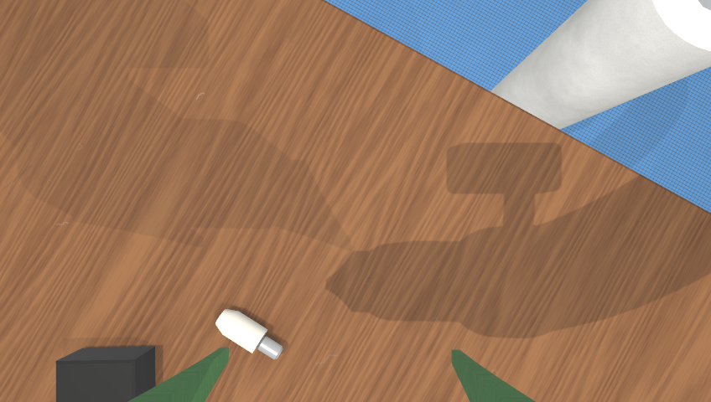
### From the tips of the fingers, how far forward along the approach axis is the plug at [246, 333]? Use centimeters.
8.8 cm

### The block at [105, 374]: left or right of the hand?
left

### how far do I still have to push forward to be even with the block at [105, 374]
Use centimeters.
8.0 cm

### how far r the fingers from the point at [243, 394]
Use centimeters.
13.6 cm

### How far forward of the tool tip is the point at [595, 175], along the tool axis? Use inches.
4.0 in

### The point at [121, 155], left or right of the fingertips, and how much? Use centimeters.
left by 14.0 cm

